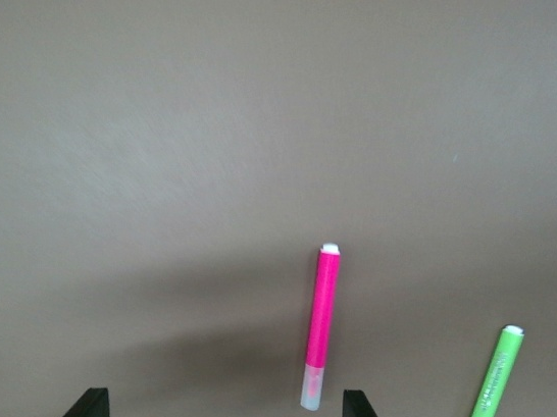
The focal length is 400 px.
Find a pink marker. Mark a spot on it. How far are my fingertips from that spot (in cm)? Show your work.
Where the fingertips would meet: at (227, 398), depth ~ 16.4 cm
Pink marker: at (328, 254), depth ~ 29.3 cm
Ahead = object depth - fingertip depth = 29.3 - 16.4 = 12.9 cm
Right of the fingertips ~ 6.7 cm
Down from the fingertips ~ -5.8 cm
Straight-line distance = sqrt(ahead**2 + right**2 + down**2) = sqrt(12.9**2 + 6.7**2 + (-5.8)**2) = 15.7 cm
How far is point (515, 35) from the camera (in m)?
0.304
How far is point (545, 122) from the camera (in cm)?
31.7
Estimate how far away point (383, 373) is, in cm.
32.5
